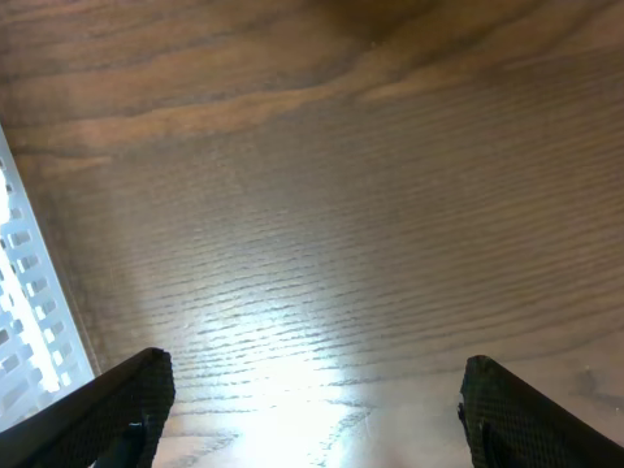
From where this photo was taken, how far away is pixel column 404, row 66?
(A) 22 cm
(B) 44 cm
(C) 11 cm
A
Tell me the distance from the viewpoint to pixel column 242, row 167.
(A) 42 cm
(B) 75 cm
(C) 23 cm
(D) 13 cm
C
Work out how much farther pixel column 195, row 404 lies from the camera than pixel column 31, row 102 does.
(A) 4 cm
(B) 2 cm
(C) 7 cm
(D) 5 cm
A
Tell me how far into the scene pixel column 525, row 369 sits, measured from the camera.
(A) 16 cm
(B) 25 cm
B
